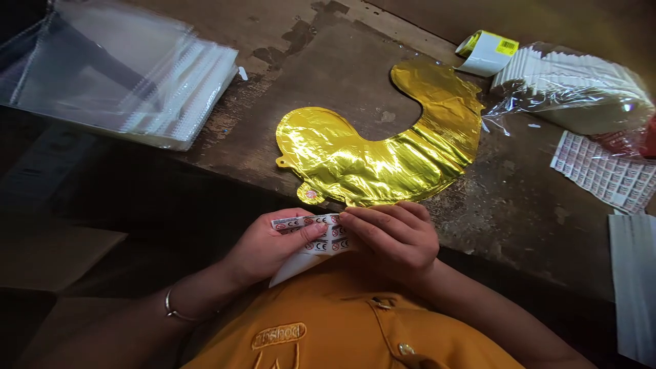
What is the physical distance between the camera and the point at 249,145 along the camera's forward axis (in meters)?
0.23

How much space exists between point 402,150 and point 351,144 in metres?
0.09

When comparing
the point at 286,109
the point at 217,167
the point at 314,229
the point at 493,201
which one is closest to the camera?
the point at 314,229

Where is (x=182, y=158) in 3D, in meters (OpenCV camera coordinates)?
(-0.183, -0.047, 0.214)

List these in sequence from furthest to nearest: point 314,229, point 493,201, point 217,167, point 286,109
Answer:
point 493,201, point 286,109, point 217,167, point 314,229

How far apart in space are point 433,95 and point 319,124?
0.25m

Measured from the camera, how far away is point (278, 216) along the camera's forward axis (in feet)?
0.59

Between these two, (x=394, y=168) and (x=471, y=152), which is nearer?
(x=394, y=168)

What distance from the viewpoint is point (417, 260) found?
0.427 feet

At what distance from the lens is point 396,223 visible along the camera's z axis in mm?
145

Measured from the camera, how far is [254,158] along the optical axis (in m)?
0.23

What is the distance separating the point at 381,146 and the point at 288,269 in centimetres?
26.4

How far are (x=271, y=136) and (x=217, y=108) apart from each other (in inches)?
3.61

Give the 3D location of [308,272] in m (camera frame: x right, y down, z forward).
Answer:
(-0.016, 0.153, 0.214)

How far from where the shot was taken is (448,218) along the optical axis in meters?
0.27

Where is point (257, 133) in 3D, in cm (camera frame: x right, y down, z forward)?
(-9.4, -10.0, 24.1)

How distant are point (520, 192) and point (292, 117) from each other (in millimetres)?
459

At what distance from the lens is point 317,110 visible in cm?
25.9

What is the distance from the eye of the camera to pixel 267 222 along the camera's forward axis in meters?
0.17

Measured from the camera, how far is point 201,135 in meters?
0.23

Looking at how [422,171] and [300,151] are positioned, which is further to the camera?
[422,171]

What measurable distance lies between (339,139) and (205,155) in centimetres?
19.3

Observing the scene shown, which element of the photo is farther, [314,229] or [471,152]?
[471,152]
